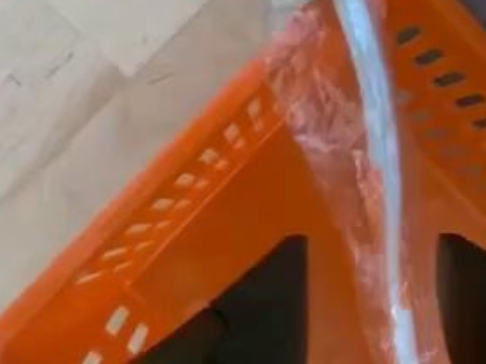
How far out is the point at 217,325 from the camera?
0.236 feet

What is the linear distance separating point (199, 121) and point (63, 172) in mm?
67

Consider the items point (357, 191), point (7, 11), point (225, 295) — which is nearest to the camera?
point (225, 295)

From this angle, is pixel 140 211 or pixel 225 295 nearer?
pixel 225 295

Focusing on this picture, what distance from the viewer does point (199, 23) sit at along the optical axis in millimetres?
158

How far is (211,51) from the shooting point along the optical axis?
0.520 feet

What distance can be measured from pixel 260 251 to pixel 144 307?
0.113 ft

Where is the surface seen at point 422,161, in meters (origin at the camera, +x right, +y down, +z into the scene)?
(0.053, -0.006, 0.161)

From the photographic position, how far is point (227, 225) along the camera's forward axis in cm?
16.1

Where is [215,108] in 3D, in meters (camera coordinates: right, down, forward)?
(-0.005, -0.014, 0.106)

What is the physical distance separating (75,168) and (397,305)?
93mm

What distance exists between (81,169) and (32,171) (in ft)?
0.04

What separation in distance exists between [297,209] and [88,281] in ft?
0.21

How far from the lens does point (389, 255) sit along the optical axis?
0.11 m

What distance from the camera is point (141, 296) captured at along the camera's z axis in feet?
0.52

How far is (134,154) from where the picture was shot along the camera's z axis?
0.524ft

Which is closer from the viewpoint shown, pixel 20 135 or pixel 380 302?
pixel 380 302

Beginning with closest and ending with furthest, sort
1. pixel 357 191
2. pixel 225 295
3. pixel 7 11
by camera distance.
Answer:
1. pixel 225 295
2. pixel 357 191
3. pixel 7 11

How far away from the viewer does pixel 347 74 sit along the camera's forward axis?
0.09 m

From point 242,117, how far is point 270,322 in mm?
57

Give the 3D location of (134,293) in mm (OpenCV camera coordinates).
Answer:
(-28, 30, 158)

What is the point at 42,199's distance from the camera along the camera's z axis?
159mm

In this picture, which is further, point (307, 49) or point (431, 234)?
point (431, 234)
